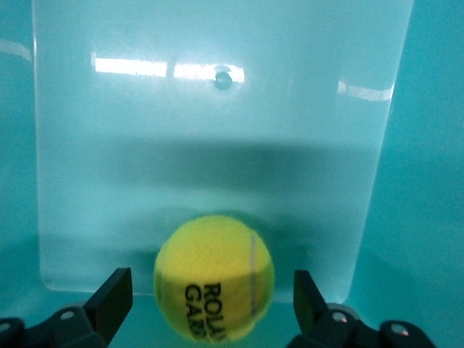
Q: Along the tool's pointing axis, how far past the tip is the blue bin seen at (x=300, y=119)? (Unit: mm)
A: 26 mm
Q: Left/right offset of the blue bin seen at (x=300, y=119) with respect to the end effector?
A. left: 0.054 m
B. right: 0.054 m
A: B
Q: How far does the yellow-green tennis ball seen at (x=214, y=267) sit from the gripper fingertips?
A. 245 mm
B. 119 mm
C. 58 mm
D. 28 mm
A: D
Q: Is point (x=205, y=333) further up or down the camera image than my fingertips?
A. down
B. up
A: A
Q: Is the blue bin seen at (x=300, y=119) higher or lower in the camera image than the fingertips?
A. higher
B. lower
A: A
